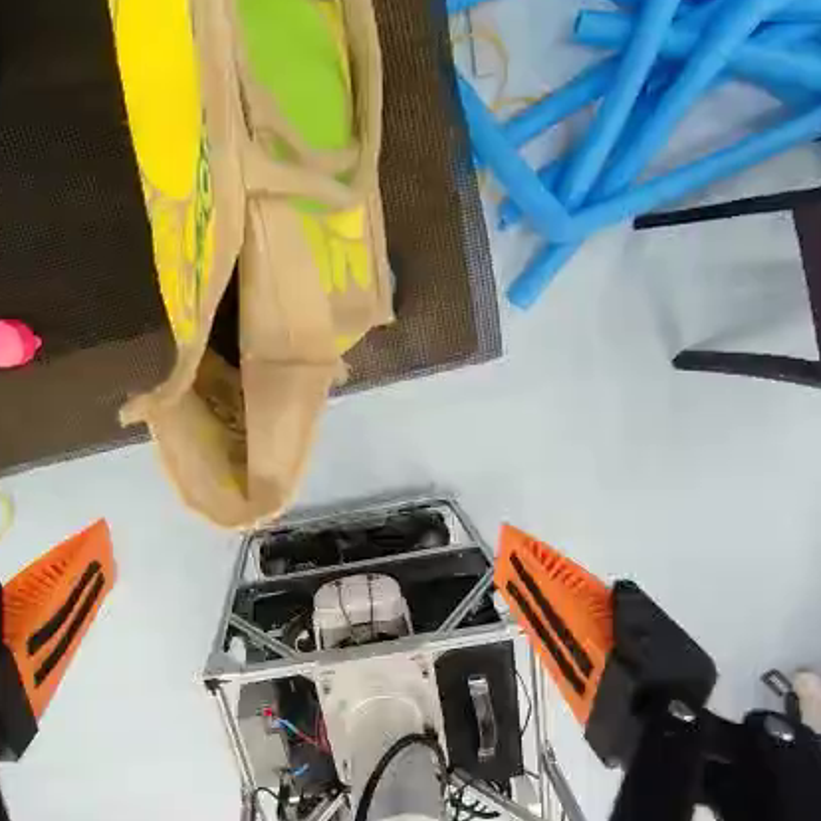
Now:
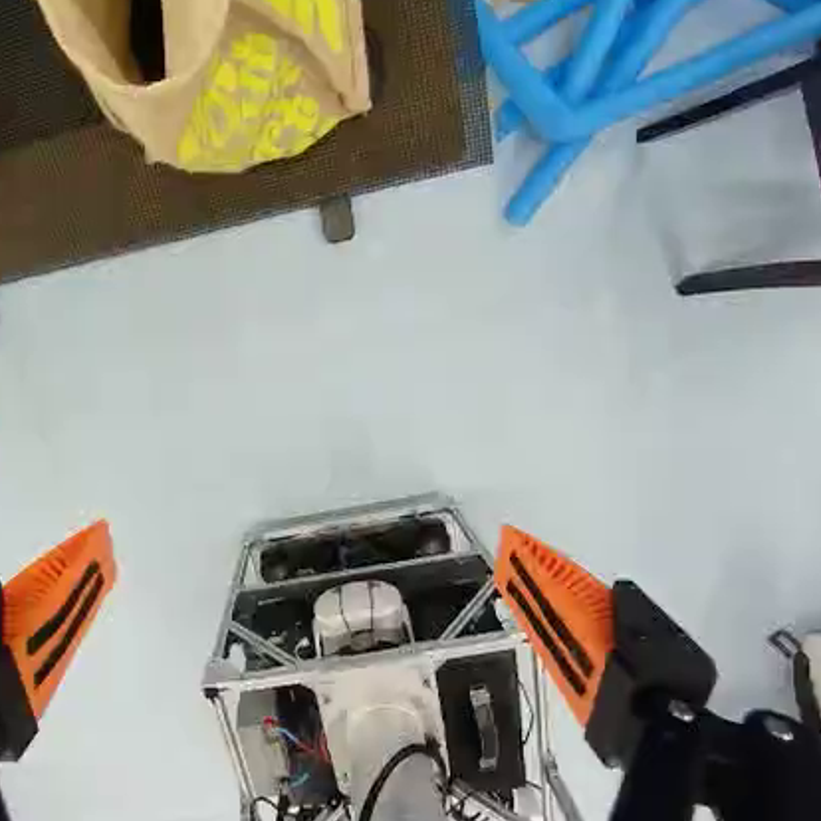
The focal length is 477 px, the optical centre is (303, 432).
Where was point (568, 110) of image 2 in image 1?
[567, 214]
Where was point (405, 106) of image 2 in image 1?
[425, 313]
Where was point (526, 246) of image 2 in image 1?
[531, 325]
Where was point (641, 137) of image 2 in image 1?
[638, 225]
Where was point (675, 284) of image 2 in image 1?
[671, 358]
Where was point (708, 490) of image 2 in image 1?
[703, 544]
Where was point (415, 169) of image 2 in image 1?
[433, 364]
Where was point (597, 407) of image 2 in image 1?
[597, 470]
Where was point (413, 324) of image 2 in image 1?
[421, 398]
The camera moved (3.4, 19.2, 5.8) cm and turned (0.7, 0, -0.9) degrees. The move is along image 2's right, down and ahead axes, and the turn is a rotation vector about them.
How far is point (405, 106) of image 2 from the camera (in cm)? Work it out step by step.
Same point in image 1: (425, 313)
Lens distortion: small
Without the rotation = (425, 313) rotated by (-0.7, 0, 0.9) degrees = (426, 321)
Shift in y = 321 - 106 = 215 px
Pixels from centre = 321 - 432 = -111 px
Depth = (focal length * move down - pixels from centre * move ahead) / shift = (477 * 19.2 - (-111) * 5.8) / 215 = (9158.4 - (-643.8)) / 215 = 9802.2 / 215 = 45.6 cm
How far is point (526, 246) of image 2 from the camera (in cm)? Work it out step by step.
Same point in image 1: (531, 325)
Lens distortion: small
Without the rotation = (531, 325) rotated by (-0.7, 0, 0.9) degrees = (532, 335)
Shift in y = 335 - 246 = 89 px
Pixels from centre = 335 - 432 = -97 px
Depth = (focal length * move down - pixels from centre * move ahead) / shift = (477 * 19.2 - (-97) * 5.8) / 89 = (9158.4 - (-562.6)) / 89 = 9721 / 89 = 109.2 cm
